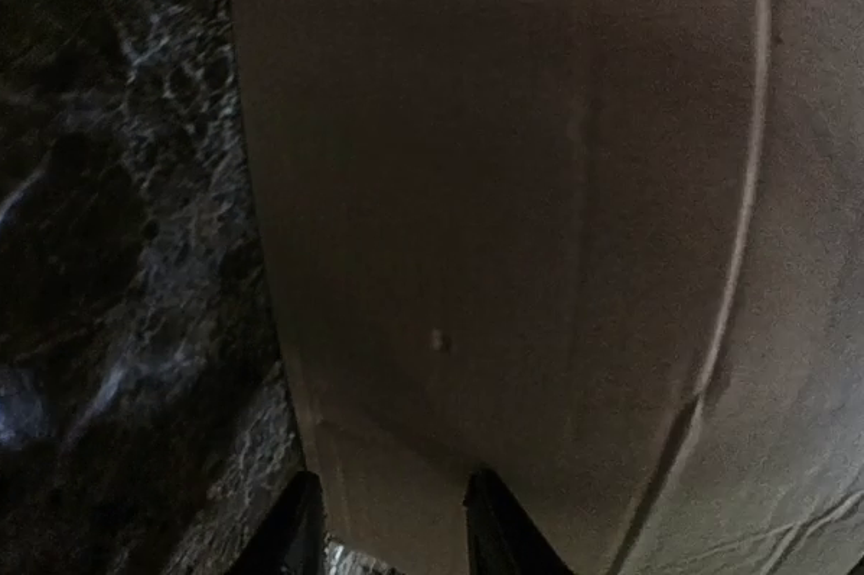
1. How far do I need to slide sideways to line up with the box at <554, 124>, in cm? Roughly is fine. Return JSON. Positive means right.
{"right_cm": 2}
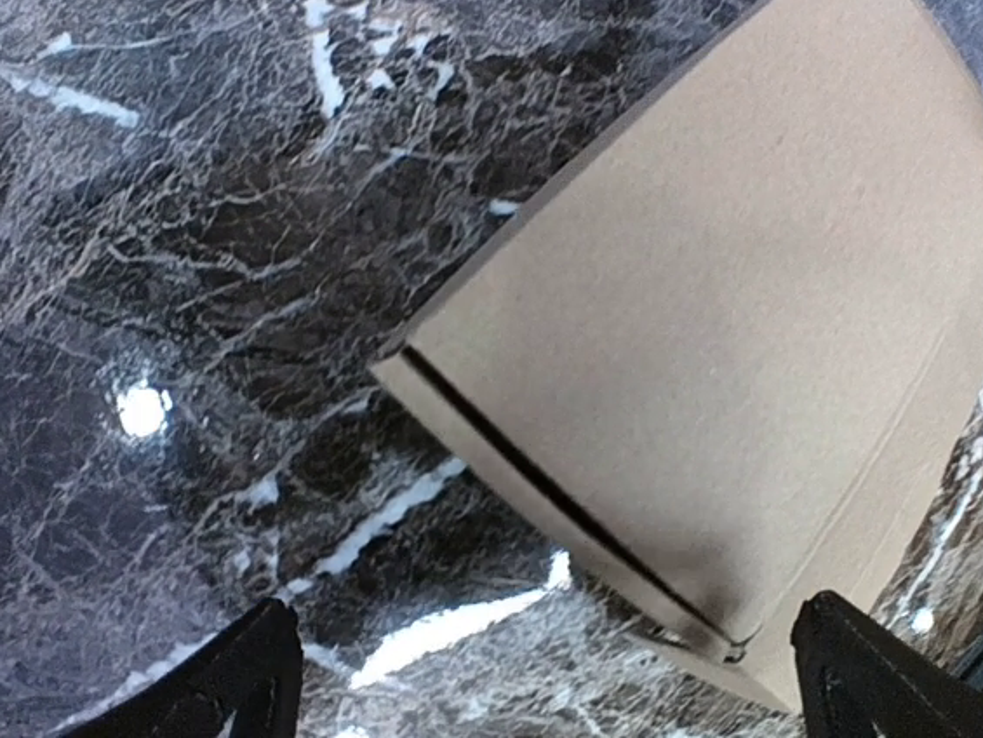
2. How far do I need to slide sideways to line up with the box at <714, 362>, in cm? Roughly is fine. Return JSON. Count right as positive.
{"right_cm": 3}
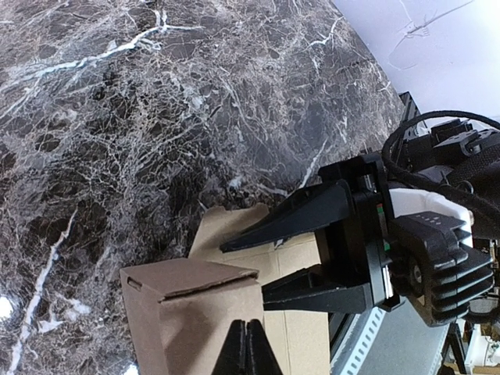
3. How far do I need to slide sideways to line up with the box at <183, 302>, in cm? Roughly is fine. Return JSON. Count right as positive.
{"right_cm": -3}
